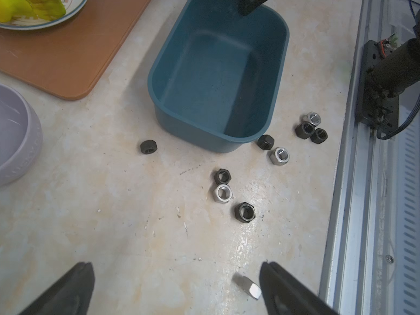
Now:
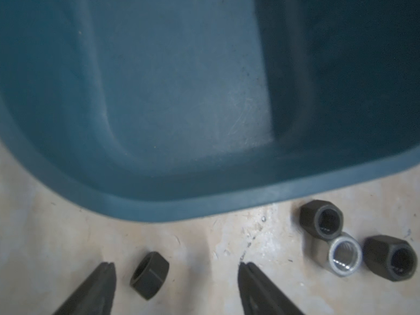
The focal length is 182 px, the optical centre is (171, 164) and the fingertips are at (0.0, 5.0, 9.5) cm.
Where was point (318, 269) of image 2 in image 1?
[212, 200]
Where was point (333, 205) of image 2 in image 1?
[228, 172]
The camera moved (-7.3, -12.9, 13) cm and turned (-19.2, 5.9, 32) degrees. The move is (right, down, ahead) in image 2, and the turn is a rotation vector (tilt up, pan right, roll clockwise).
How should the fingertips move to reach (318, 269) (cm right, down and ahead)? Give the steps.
Match in image 1: (212, 200)
Lens distortion: small
Corrected for the turn = (212, 200) rotated by (19.2, -5.9, -32) degrees = (190, 119)
Parallax in y = 119 - 269 = -150 px
Pixels from centre = 119 - 164 = -45 px
Depth = (focal length × move down - pixels from centre × move ahead) / parallax = (182 × (-12.9) - (-45) × 13) / (-150) = (-2347.8 - (-585)) / (-150) = -1762.8 / (-150) = 11.8 cm
Right of the camera ≈ 9.6 cm
Down from the camera ≈ 6.4 cm
Offset = (right, down, depth) - fingertips = (9.6, 6.4, 11.8) - (0.0, 5.0, 9.5) = (9.6, 1.4, 2.3) cm
If I closed now, would that point be between the fingertips? no
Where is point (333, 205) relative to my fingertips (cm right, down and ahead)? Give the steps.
Match in image 1: (228, 172)
Lens distortion: small
Corrected for the turn = (228, 172) rotated by (19.2, -5.9, -32) degrees = (190, 85)
Parallax in x = 190 - 333 = -143 px
Pixels from centre = 190 - 171 = 19 px
Depth = (focal length × move right - pixels from centre × move ahead) / parallax = (182 × (-7.3) - 19 × 13) / (-143) = (-1328.6 - 247) / (-143) = -1575.6 / (-143) = 11.0 cm
Right of the camera ≈ 9.8 cm
Down from the camera ≈ 2.3 cm
Offset = (right, down, depth) - fingertips = (9.8, 2.3, 11.0) - (0.0, 5.0, 9.5) = (9.8, -2.7, 1.5) cm
If I closed now, would that point be between the fingertips? no
